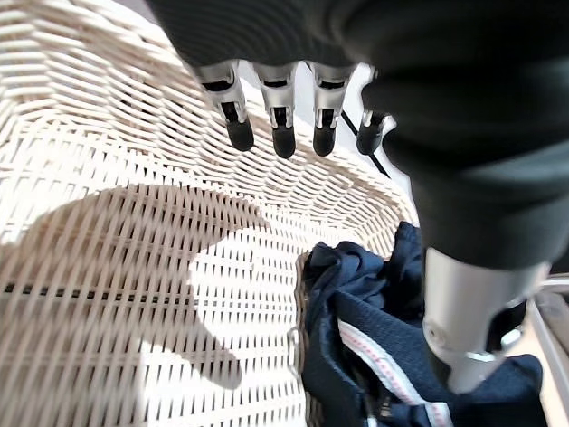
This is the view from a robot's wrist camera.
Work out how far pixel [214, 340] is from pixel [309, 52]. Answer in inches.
Straight line: 5.7 in.
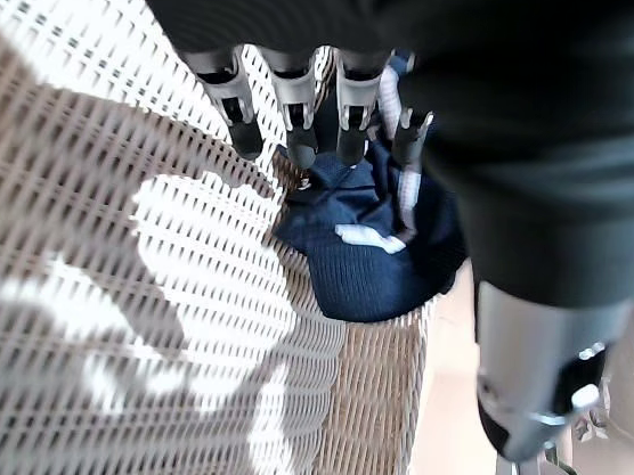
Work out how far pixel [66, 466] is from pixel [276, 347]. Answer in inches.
Straight line: 4.9 in.
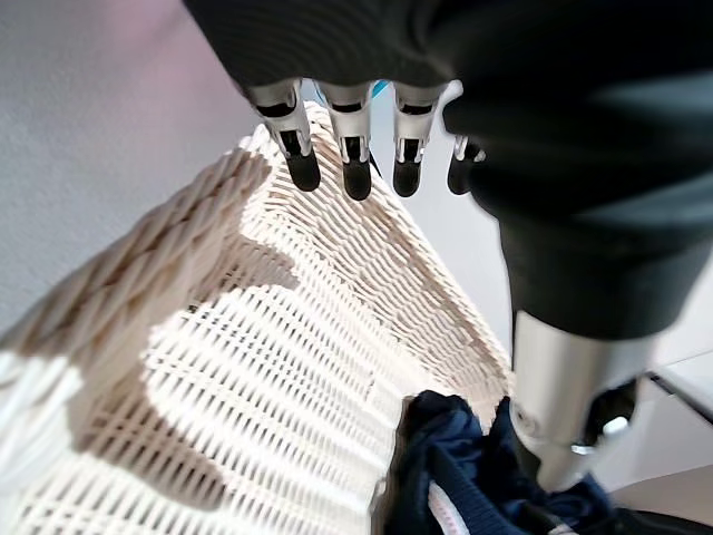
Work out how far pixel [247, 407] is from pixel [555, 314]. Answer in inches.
Straight line: 5.6 in.
